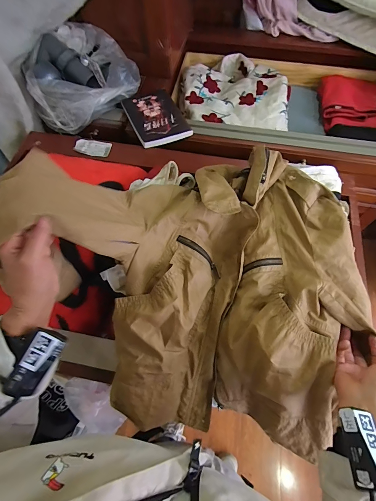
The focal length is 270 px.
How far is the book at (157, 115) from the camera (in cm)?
75.7
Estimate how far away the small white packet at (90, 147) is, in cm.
70.8
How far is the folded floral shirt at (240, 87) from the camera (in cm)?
89.6
